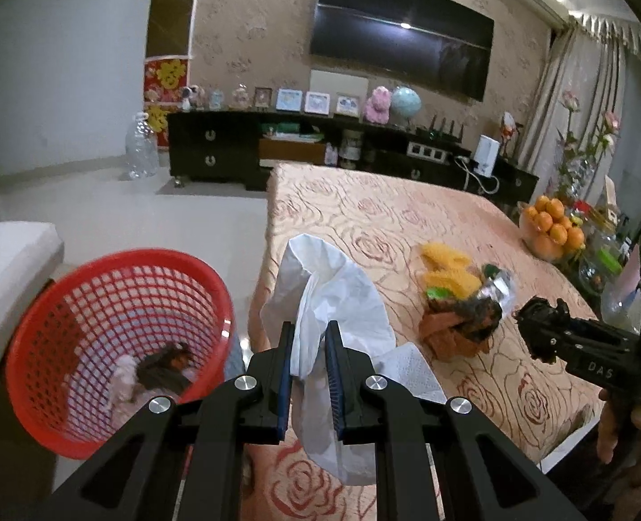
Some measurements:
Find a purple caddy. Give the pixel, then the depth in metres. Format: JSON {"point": null, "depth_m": null}
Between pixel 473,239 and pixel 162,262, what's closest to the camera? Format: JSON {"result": "pixel 162,262"}
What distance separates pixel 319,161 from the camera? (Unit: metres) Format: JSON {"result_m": 1.44}
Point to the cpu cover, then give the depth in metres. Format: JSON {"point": null, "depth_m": null}
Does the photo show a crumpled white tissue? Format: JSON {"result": true}
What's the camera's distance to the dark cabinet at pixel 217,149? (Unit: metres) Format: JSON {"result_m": 1.28}
